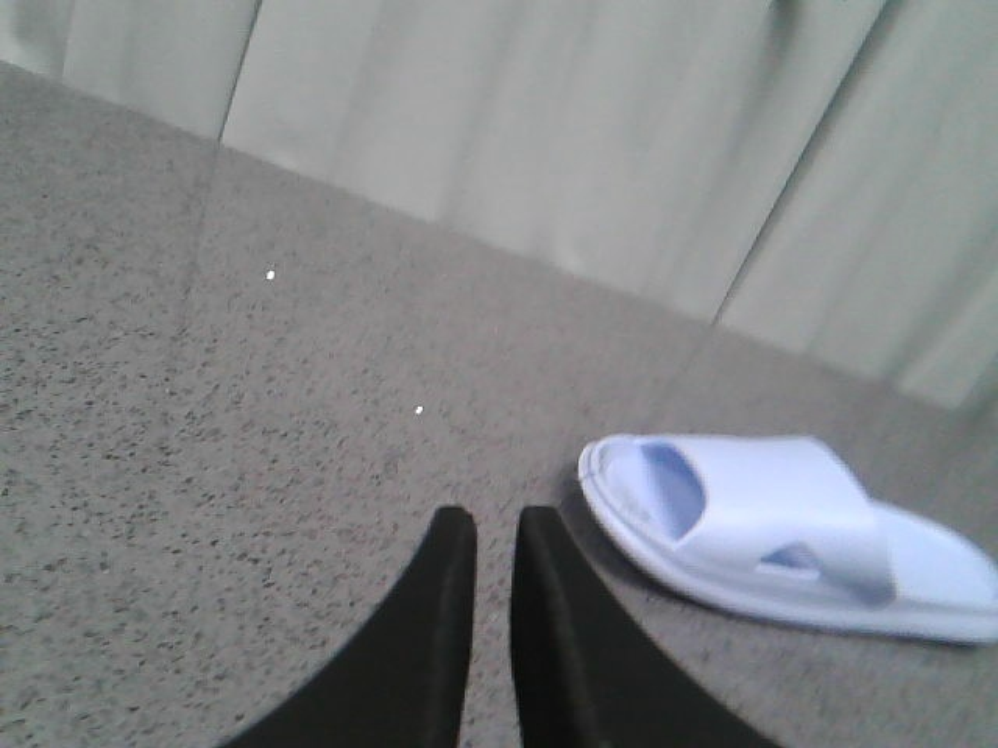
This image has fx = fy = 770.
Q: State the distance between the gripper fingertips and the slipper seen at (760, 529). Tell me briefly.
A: Approximately 23.1 cm.
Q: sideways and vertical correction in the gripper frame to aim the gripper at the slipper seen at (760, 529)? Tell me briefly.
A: You'd move 10.9 cm to the right and 11.1 cm down.
